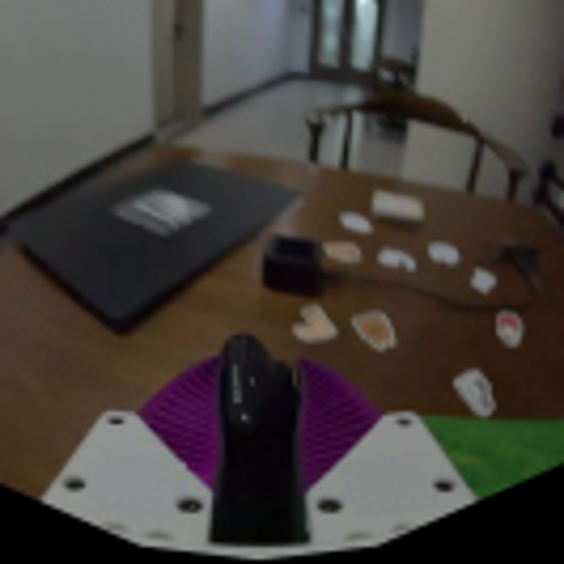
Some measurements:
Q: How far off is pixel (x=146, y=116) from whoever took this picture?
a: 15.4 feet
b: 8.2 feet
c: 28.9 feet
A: b: 8.2 feet
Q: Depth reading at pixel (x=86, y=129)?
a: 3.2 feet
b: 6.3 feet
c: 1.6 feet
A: b: 6.3 feet
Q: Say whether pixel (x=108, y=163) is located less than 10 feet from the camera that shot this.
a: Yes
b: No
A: a: Yes
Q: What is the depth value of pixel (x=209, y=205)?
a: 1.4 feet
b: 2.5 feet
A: a: 1.4 feet
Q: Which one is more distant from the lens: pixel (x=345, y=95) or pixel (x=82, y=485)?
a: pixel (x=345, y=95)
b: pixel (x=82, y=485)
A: a: pixel (x=345, y=95)
